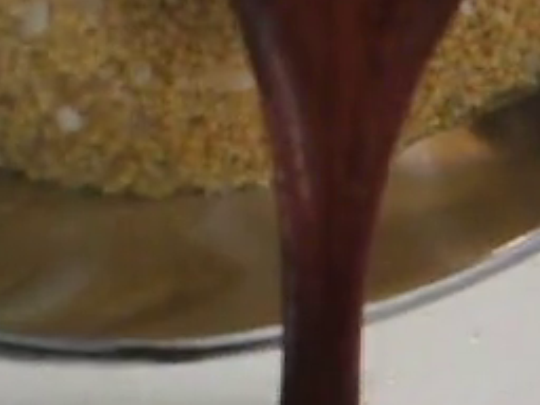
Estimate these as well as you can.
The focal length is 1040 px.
**Looking at this photo, what's the depth of the spot at (117, 119), in inches?**
4.6 inches

**Is the spot at (391, 209) located more distant from the camera compared to the spot at (275, 376)?**
No

**How far does the spot at (266, 260) lie from the point of view of this shot, in inches?**
5.1 inches

**Find the depth of the spot at (519, 171). Measure in inches.**
5.4 inches

**How much distance separates the camera from the spot at (252, 127), in inches?**
5.1 inches

**how far away is the spot at (391, 209) from the spot at (266, 260)
Measure in inches.**
0.7 inches

**What's the distance to the spot at (368, 395) from the camera position, in inches?**
12.3 inches

**In the actual world, the spot at (368, 395) is how far from the spot at (519, 171), in inches?**
7.4 inches

